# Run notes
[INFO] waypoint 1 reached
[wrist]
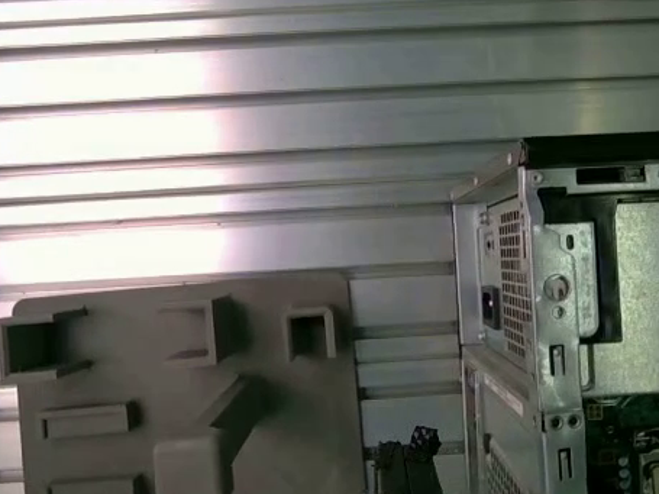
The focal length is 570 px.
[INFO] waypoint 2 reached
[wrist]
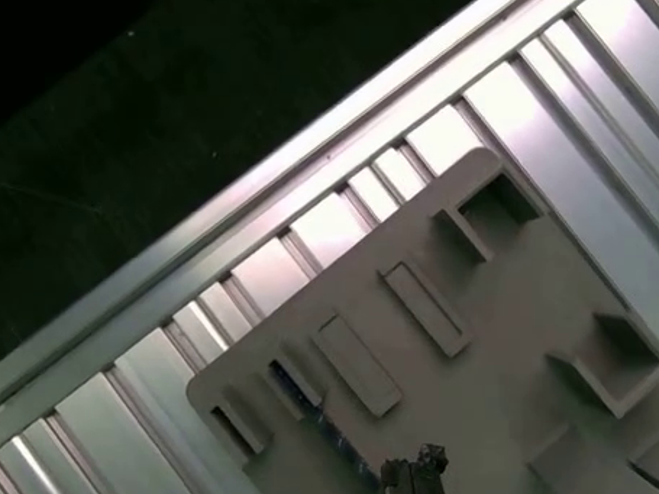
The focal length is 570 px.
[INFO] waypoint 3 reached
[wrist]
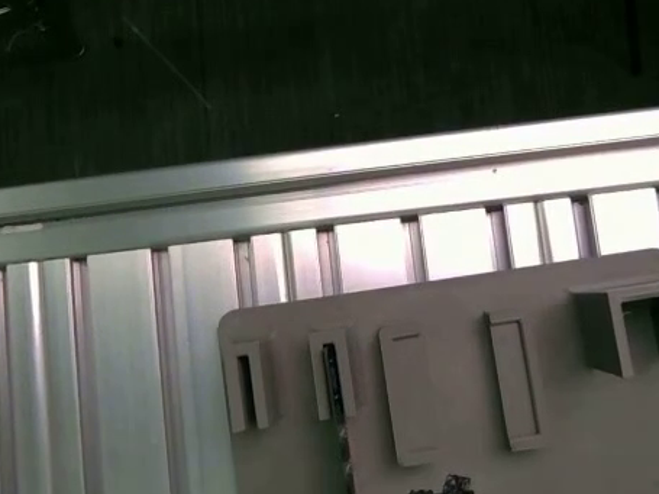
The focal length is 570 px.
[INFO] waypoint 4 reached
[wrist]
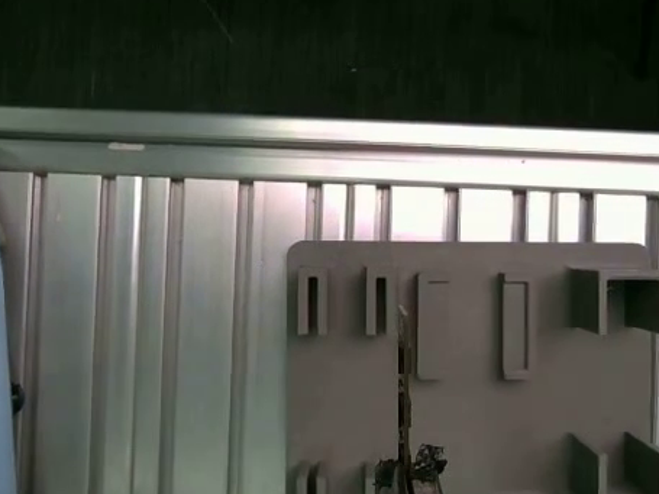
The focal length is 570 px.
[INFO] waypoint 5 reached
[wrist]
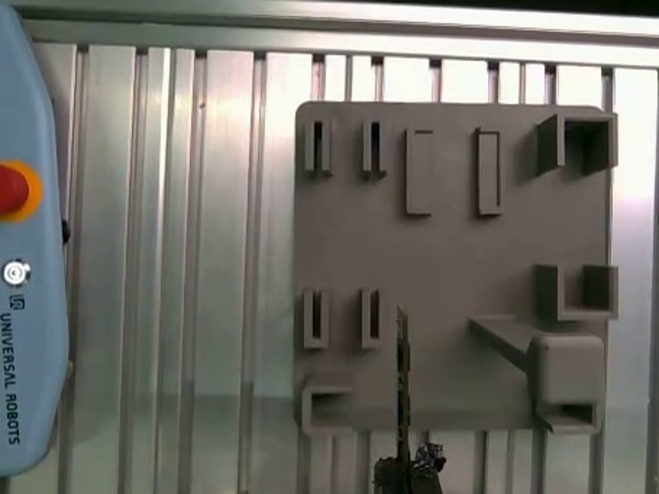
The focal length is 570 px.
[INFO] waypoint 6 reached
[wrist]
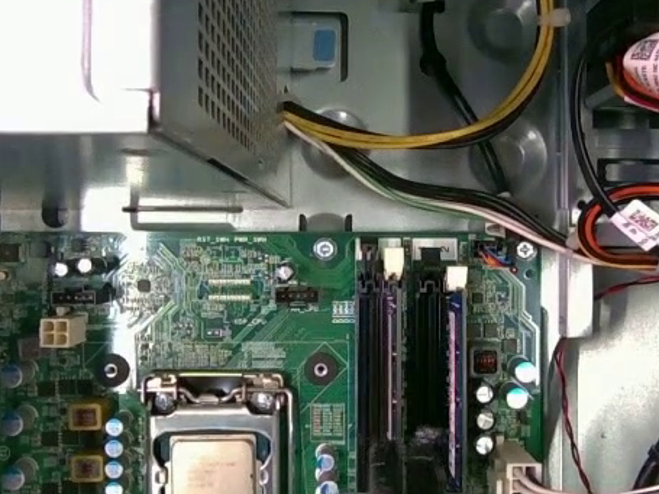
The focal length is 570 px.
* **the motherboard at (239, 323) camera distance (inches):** 8
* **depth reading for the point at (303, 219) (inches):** 9
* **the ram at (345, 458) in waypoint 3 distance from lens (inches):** 10
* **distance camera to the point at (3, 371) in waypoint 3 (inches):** 11
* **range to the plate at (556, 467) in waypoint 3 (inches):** 10
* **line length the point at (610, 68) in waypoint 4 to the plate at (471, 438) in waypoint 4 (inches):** 39
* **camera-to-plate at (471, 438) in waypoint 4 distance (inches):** 13
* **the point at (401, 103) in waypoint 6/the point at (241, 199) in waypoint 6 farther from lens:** point at (401, 103) in waypoint 6
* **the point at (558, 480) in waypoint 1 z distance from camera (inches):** 8
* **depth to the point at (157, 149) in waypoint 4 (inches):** 13
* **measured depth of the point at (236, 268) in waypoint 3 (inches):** 10
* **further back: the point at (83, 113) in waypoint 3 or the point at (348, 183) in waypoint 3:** point at (83, 113) in waypoint 3
